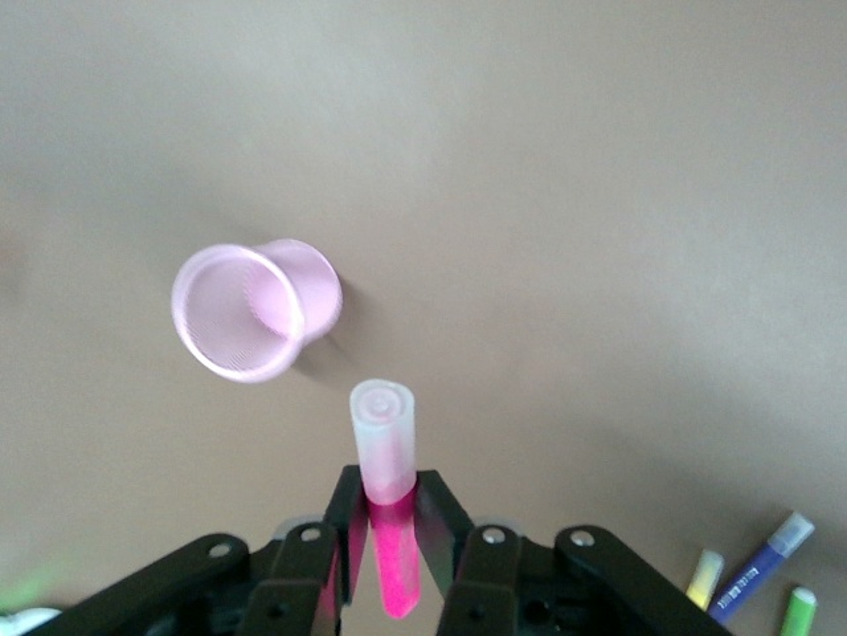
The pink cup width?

12.4 cm

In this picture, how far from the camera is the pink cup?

41.4 cm

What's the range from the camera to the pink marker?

12.1 cm

